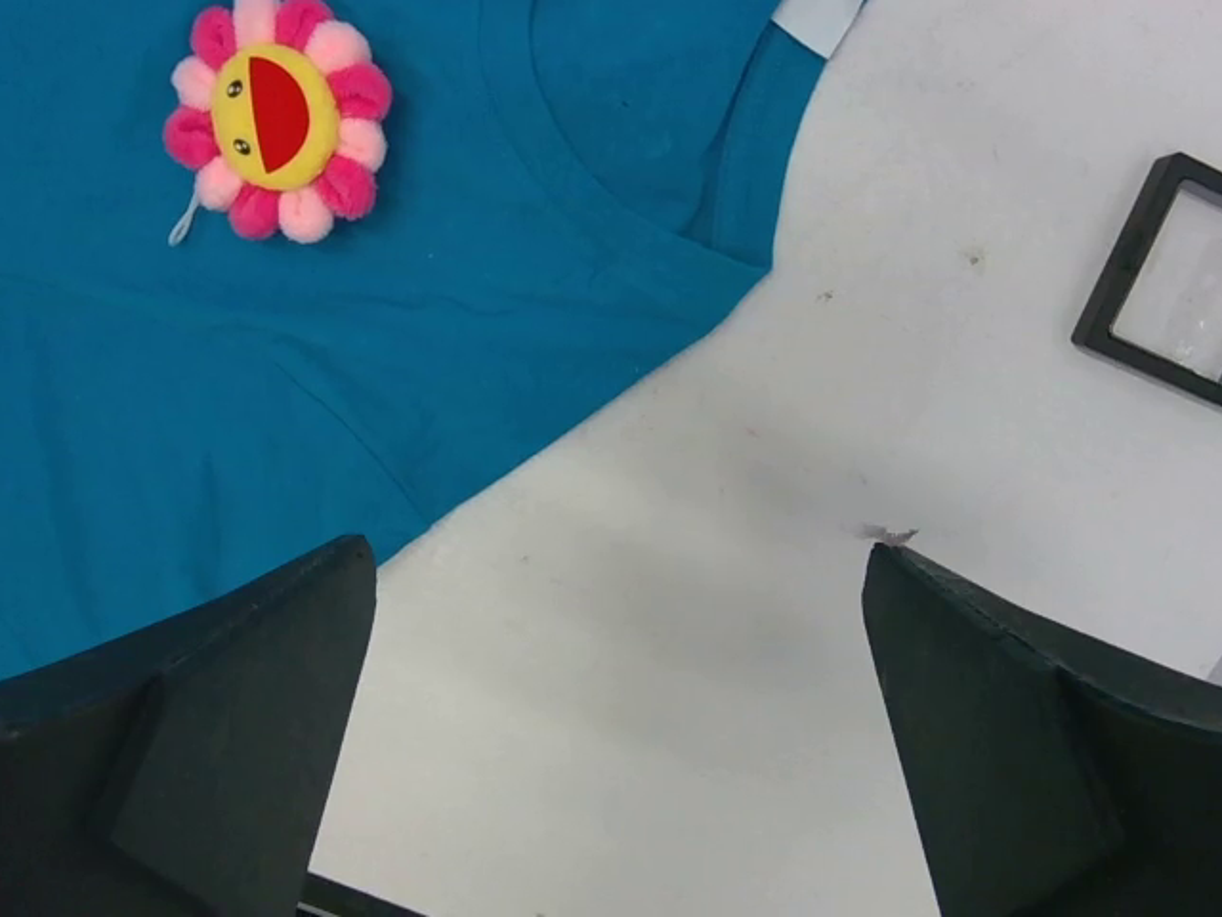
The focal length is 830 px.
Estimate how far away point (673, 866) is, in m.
0.33
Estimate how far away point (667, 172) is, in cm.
26.3
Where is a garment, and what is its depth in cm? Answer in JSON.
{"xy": [136, 411], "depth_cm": 26.8}
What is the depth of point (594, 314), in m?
0.27
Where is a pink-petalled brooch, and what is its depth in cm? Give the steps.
Pixel: (283, 86)
Edges: (166, 122), (382, 119)
Apparent size = √((382 − 166)² + (122 − 119)²) = 216 px
True size ≈ 6.5 cm
Distance from the camera = focal length × true size / apparent size = 830 × 6.5 / 216 = 25.0 cm
